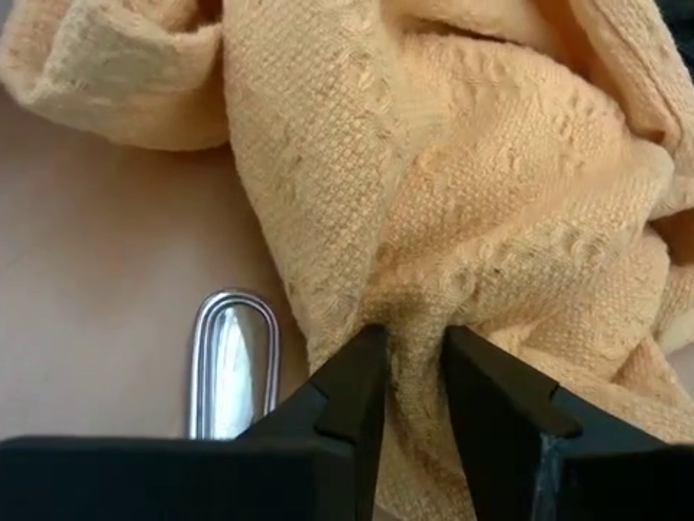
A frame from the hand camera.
What's the camera depth reading for the spot at <392, 421>? Give it in millimetres.

101 mm

What's the depth to the spot at <443, 20>? Give it in millimetres.

120 mm

What's the distance between the spot at <443, 20> and the spot at <444, 358>? Give it in millimetres.

86 mm

Report the point-to-point distance between the spot at <185, 378> and the spot at <217, 128>. Give it in millimetres.

69 mm

distance from camera to the spot at <185, 378>? Give it in millimetres.

105 mm

